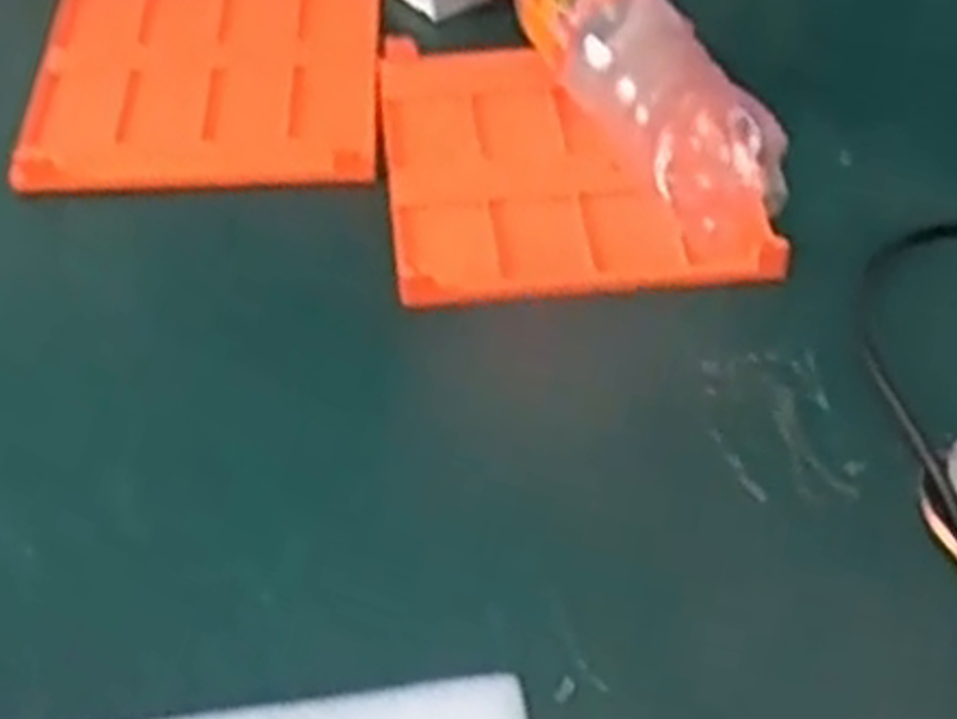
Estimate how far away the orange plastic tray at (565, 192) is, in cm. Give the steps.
Edge pixels: (392, 247), (790, 247)
Actual span ≈ 18.6 cm
Span in pixels = 790 − 392 = 398 px
Focal length ≈ 1490 px
Depth = focal length × actual span ÷ span in pixels = 1490 × 18.6 ÷ 398 = 69.6 cm
